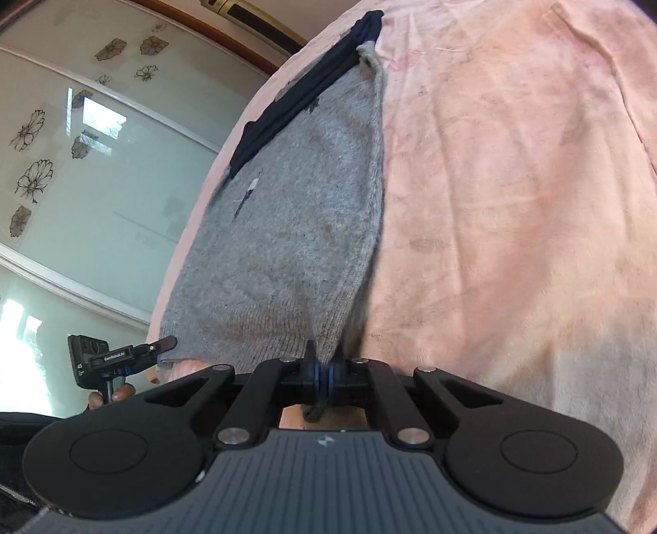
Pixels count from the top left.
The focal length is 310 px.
The depth gap between pixel (549, 201) and the farther pixel (192, 89) is 1071 mm.
Taking pixel (187, 215) as the reference, pixel (230, 77) is farther away by 279 mm.
Pixel (230, 77) and pixel (192, 89) are 269 mm apart.
